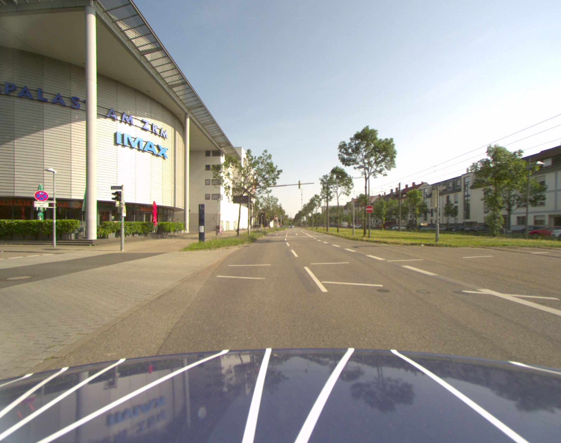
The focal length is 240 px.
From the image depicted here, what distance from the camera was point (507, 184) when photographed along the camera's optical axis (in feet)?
71.2

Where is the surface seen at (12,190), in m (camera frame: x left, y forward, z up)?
(22.86, 19.74, 2.65)

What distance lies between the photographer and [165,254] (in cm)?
1280

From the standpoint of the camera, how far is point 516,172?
20.8 m

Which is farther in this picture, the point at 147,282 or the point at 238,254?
the point at 238,254

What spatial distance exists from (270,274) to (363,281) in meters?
3.37

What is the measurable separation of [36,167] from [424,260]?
30568mm

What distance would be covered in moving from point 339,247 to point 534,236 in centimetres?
2500

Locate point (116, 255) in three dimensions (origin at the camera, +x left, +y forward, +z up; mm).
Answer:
(8481, 12122, -1745)

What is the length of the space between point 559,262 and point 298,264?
11.5 m

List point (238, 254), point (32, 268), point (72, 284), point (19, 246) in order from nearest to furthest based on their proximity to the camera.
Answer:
point (72, 284) → point (32, 268) → point (238, 254) → point (19, 246)

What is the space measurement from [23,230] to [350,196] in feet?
116

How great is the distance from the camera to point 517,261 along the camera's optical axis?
1182cm

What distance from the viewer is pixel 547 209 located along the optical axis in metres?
38.8

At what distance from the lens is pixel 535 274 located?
8.97 m

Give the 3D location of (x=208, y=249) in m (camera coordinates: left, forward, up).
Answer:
(4.41, 14.41, -1.67)

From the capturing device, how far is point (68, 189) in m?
21.7

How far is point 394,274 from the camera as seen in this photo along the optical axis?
927cm

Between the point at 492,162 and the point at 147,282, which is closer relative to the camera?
the point at 147,282

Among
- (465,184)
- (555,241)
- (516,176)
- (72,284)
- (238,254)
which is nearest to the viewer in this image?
(72,284)

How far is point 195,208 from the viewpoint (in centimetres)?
4820

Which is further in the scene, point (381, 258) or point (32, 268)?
point (381, 258)

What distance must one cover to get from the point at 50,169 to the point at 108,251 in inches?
565
